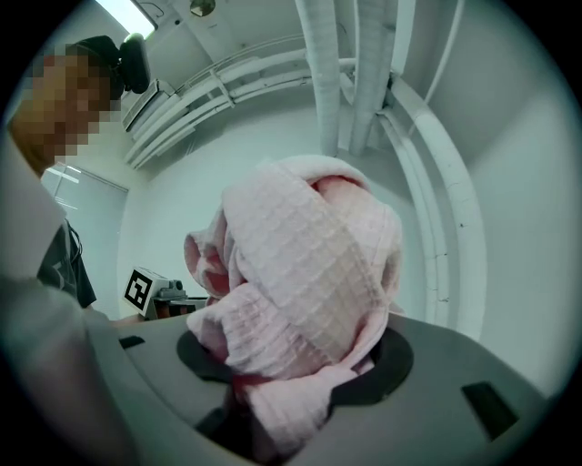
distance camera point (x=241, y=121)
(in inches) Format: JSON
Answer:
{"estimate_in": 55.3}
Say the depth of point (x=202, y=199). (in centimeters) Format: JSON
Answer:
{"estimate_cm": 144.2}
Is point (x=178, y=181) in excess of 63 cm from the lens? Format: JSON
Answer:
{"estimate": true}
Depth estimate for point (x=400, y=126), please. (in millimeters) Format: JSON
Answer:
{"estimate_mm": 372}
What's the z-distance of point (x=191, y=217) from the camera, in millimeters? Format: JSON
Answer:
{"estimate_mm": 1458}
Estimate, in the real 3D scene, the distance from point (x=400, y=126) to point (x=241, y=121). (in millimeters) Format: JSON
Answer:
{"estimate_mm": 1788}
